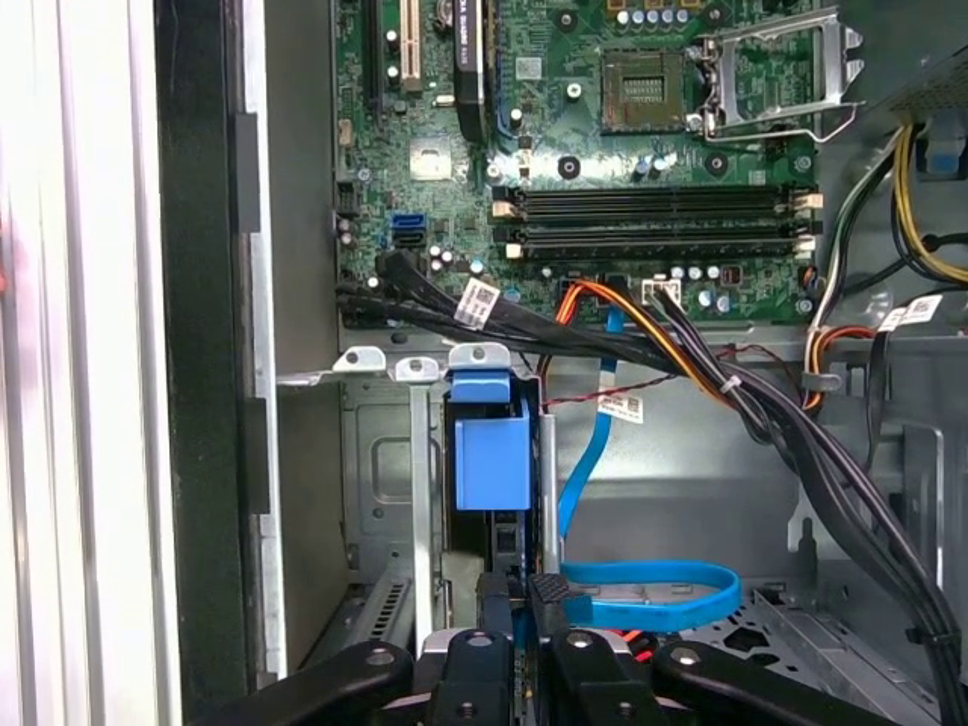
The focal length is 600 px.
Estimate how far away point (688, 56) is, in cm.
30.3
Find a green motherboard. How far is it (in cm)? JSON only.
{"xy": [593, 89], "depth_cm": 30.6}
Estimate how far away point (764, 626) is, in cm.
29.3
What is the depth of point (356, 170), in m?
0.310
